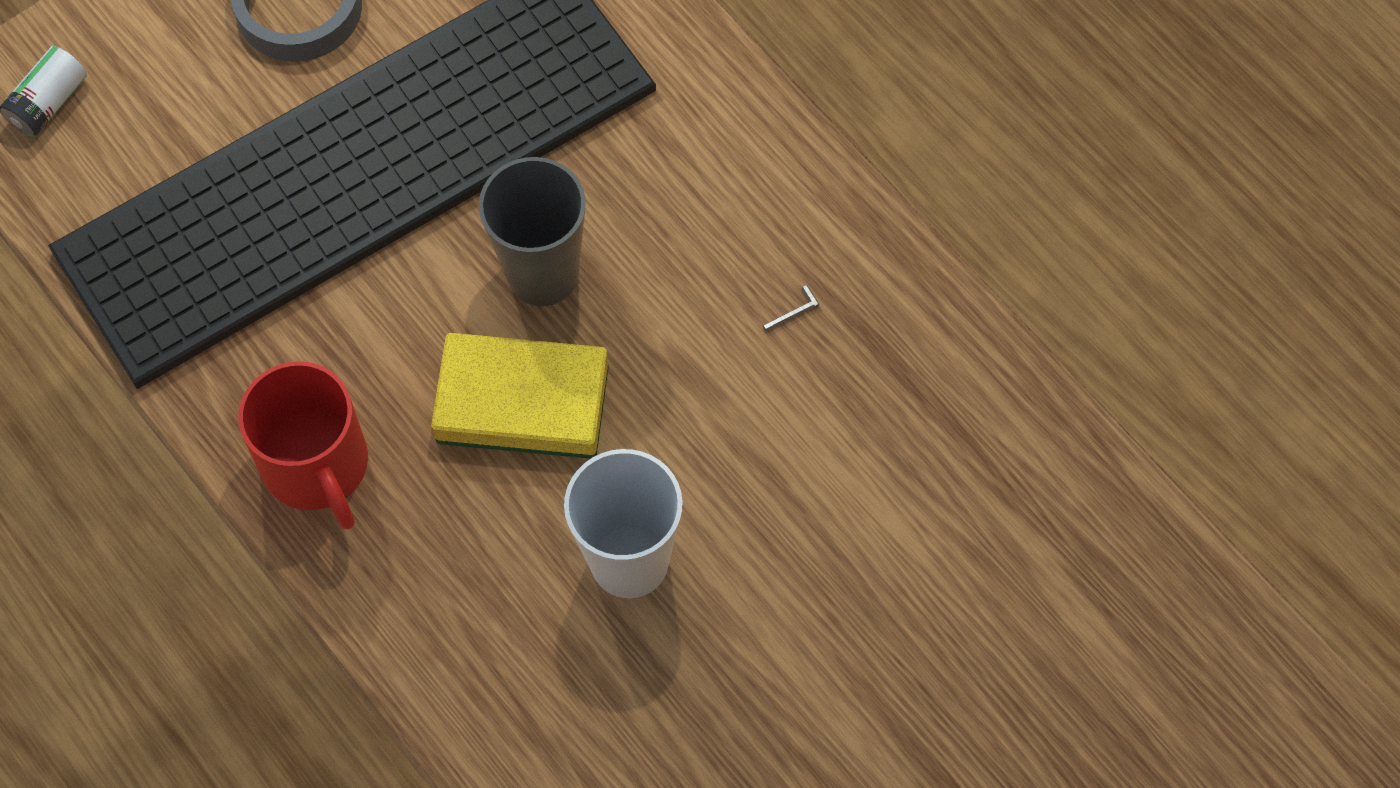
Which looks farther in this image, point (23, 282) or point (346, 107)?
point (23, 282)

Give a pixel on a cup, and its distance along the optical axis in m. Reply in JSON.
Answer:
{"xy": [624, 519], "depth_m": 1.726}

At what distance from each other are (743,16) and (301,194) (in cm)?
124.1

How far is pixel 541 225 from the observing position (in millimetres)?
1802

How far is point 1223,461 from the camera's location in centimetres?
275.2

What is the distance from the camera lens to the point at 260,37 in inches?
73.67

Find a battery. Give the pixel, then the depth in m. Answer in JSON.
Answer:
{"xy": [43, 91], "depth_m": 1.847}

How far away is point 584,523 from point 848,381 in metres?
0.226

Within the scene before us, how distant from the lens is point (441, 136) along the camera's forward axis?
1.846m

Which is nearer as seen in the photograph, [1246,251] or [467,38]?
[467,38]

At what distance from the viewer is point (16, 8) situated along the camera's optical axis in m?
2.999

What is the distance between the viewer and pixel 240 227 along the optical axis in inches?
71.66

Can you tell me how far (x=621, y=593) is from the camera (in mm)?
1708

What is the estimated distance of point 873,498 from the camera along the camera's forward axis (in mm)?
1746

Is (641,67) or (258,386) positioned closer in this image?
(258,386)

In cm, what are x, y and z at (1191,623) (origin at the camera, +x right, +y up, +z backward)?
(33.0, -15.4, -170.8)

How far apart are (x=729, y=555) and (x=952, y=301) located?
0.815 feet

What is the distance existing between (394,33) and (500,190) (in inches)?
8.72

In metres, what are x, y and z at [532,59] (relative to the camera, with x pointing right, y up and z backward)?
(-0.123, 0.246, -1.873)
